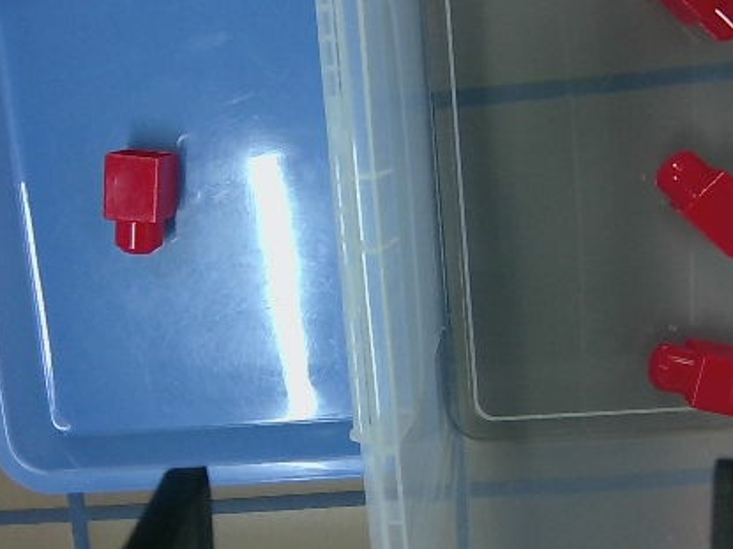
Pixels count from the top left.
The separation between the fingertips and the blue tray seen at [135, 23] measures 0.386 meters.
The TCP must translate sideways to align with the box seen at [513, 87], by 0.055 meters to the right.
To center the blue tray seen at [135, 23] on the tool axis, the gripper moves 0.163 meters to the left and 0.118 meters up.
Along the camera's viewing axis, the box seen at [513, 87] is 0.462 meters out.
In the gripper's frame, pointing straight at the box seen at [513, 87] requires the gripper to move up.
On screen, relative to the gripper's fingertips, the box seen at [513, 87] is higher.
